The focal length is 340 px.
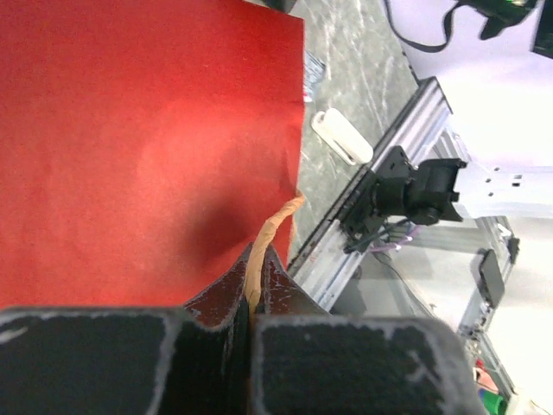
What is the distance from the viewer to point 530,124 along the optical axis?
62.7 cm

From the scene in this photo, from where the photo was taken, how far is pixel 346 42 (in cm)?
53.1

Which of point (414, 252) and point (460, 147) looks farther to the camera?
point (414, 252)

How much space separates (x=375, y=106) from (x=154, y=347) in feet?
1.97

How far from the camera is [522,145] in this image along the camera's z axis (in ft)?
2.19

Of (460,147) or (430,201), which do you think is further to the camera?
(460,147)

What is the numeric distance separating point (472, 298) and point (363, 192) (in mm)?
527

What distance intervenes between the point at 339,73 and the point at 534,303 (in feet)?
3.06

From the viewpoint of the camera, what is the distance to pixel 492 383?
2.818 feet

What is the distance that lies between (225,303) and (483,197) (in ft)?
1.41

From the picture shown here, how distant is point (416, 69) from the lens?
66.8cm

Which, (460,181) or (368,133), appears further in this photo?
(368,133)

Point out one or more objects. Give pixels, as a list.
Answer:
- red paper [147, 147]
- tan loop handle [263, 242]

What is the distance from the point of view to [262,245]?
0.13 meters

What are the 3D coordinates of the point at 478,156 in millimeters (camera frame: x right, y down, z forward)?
(453, -118, 750)

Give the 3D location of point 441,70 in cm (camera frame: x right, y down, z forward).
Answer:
(32.3, -27.2, 65.4)

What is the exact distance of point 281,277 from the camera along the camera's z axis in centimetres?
10.4

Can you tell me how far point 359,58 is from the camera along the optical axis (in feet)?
1.80
